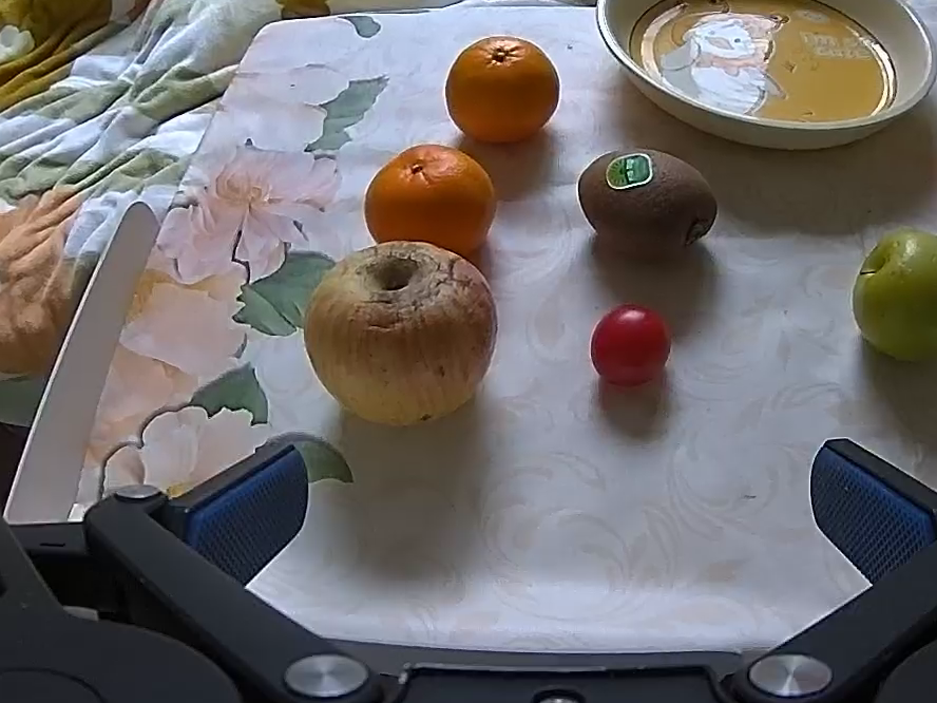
Suppose the image were accidentally flipped left-to-right. On which side of centre would the kiwi then be, left or right?
Answer:
Left.
If one sentence says the kiwi is not left of centre and another says the kiwi is not right of centre, which sentence is correct, the second or the first?
Answer:
The first.
Laying a cloth over one half of the frame, right or left, which half leaves the part of the cream plate seen at column 894, row 36 uncovered?
Answer:
Left.
